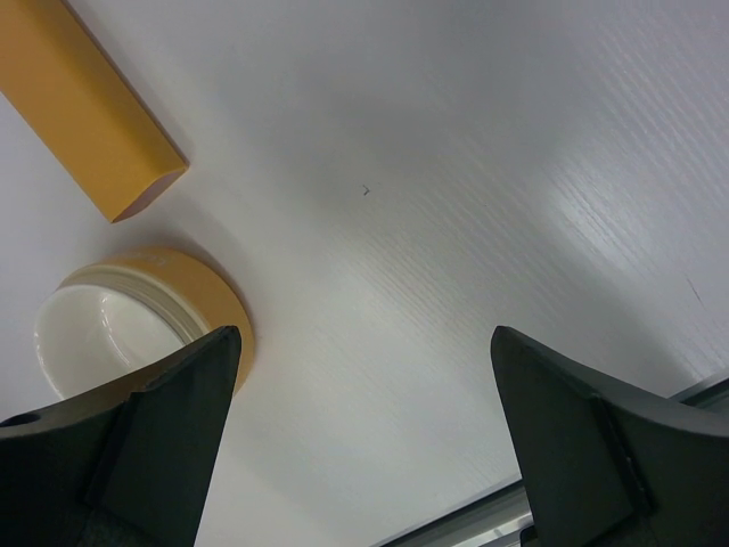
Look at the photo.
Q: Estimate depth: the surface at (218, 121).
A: 0.231 m.
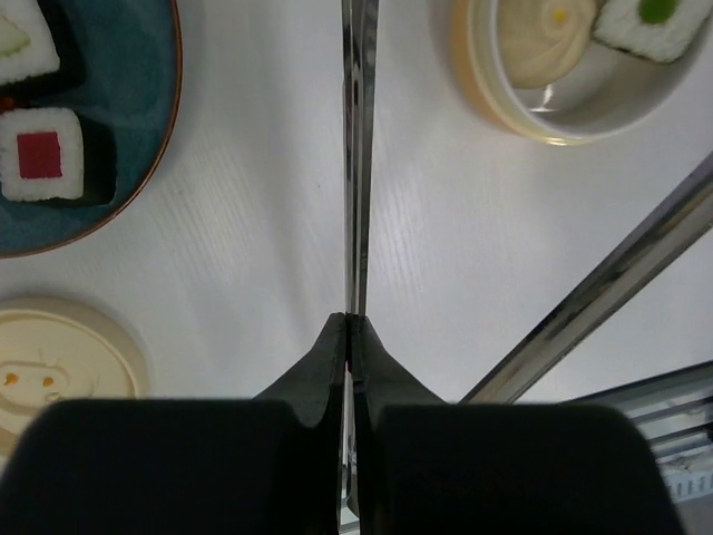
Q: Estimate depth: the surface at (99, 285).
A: 0.262 m.
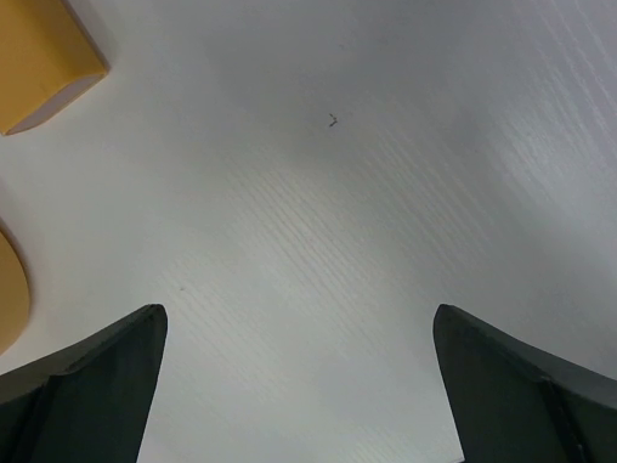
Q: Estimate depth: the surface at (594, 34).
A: 0.171 m.
